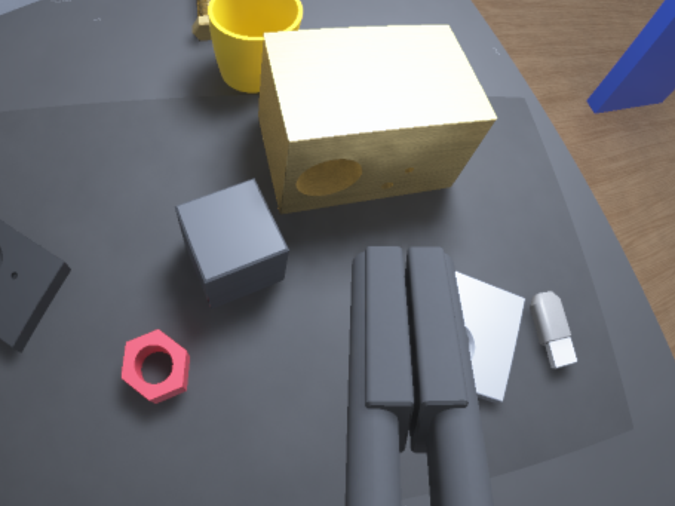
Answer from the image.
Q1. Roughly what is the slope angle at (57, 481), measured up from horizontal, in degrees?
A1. 0 deg

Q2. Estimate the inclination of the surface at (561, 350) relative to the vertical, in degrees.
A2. 89 deg

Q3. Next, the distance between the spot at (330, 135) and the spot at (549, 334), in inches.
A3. 6.9 inches

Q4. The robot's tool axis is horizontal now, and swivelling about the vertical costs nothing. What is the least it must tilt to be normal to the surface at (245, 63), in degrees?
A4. 7 deg

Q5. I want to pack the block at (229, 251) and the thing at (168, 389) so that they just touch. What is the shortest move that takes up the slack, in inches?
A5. 1.1 inches

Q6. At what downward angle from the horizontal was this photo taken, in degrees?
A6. 65 deg

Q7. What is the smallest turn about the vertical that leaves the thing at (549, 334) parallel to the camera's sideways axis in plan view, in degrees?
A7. 80 deg

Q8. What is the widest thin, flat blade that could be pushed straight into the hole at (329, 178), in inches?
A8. 1.5 inches

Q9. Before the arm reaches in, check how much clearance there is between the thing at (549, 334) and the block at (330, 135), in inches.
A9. 3.6 inches

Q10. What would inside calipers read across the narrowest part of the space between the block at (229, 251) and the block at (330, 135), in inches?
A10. 0.6 inches

